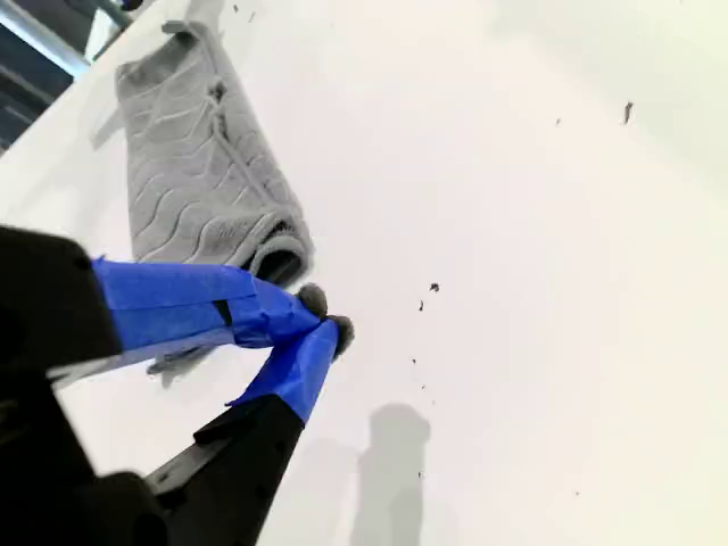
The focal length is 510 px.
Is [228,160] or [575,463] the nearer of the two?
[575,463]

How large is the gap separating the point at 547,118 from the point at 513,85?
2.4cm

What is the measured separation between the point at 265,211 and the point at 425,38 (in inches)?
4.43

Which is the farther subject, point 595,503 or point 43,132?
point 43,132

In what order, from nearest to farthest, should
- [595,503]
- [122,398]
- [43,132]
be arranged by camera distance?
[595,503], [122,398], [43,132]

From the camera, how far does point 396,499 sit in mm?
157

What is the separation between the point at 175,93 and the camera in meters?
0.338

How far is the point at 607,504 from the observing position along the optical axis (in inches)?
5.04

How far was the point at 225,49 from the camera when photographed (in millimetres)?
341

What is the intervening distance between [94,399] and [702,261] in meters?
0.254

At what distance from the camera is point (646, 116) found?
16.7 centimetres

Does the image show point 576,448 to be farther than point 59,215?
No

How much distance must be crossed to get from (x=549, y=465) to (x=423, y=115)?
14.9 cm

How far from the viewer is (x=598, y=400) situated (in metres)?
0.140

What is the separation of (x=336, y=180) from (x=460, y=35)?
0.283ft

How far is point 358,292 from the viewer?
0.199 m

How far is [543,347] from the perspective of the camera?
15.4 centimetres

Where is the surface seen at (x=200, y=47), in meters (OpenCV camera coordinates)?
(-0.114, -0.153, 0.350)

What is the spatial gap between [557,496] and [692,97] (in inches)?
5.03

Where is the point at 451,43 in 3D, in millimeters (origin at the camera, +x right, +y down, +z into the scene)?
(38, -104, 235)

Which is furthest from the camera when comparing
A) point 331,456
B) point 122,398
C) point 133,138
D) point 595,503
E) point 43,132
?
point 43,132

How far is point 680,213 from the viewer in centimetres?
14.9

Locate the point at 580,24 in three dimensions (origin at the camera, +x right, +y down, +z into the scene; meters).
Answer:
(0.082, -0.095, 0.198)
